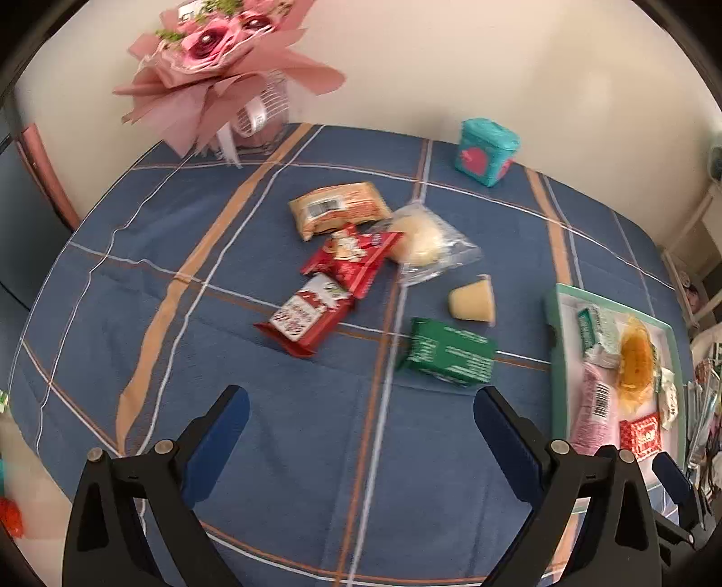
Where along the depth axis is the teal tin, counting from the camera in cm? Digits only.
=> 31.0
Where in the image can you see the jelly cup?
=> (x=472, y=304)
orange pack visible?
=> yes
Find a green pack and give the pixel.
=> (x=447, y=357)
